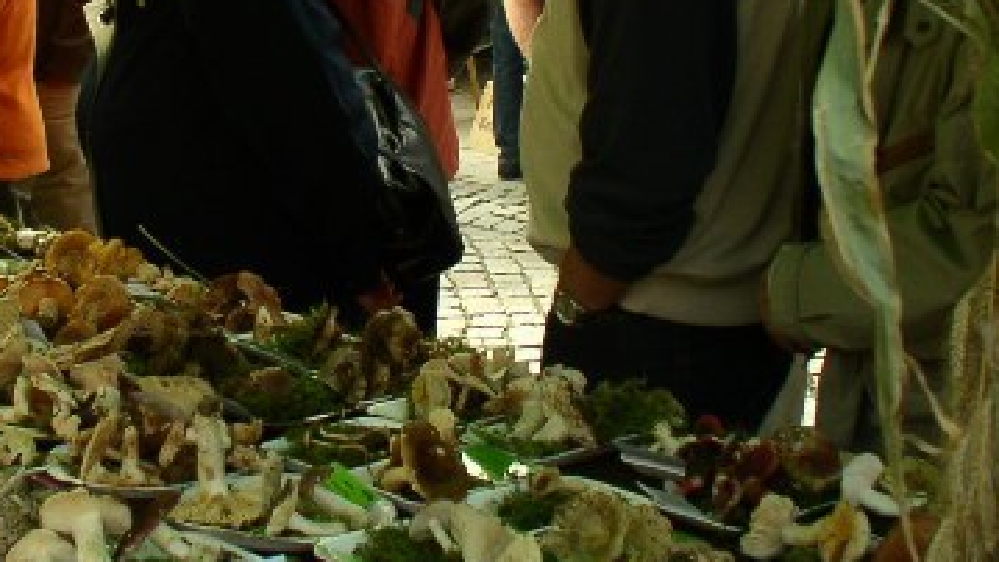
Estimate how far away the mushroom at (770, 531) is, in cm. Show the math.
Opposite edges: (786, 497), (759, 561)
Real span ~ 6.1 cm
Apparent span = sqrt((786 - 759)**2 + (561 - 497)**2) = 69 px
Focal length ~ 1990 px
Distance from the camera = focal length * real span / apparent span = 1990 * 6.1 / 69 = 175.9 cm
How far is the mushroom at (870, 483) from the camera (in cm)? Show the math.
Opposite edges: (870, 454), (870, 513)
Real span ~ 5.4 cm
Apparent span = 513 - 454 = 59 px
Distance from the camera = focal length * real span / apparent span = 1990 * 5.4 / 59 = 182.1 cm
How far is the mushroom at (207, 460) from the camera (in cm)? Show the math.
Opposite edges: (204, 415), (218, 495)
Real span ~ 8.6 cm
Apparent span = sqrt((218 - 204)**2 + (495 - 415)**2) = 81 px
Distance from the camera = focal length * real span / apparent span = 1990 * 8.6 / 81 = 211.3 cm
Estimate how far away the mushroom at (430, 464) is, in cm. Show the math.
Opposite edges: (412, 417), (448, 500)
Real span ~ 9.0 cm
Apparent span = sqrt((448 - 412)**2 + (500 - 417)**2) = 90 px
Distance from the camera = focal length * real span / apparent span = 1990 * 9.0 / 90 = 199.0 cm
